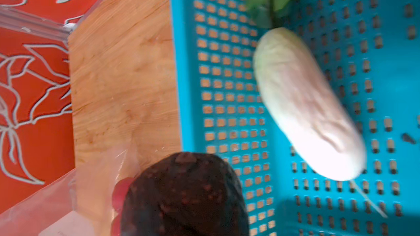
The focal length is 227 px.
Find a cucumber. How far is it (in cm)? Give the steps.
Location: (309, 106)
Edge pixels: (262, 36), (349, 179)
Size in the image = sqrt((349 - 262)^2 + (179 - 36)^2) = 167 px
Actual size: about 12.7 cm
Distance = focal length * actual size / size in the image = 227 * 12.7 / 167 = 17.3 cm
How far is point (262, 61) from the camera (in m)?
0.199
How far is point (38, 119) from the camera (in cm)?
62.9
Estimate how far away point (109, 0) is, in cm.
47.8
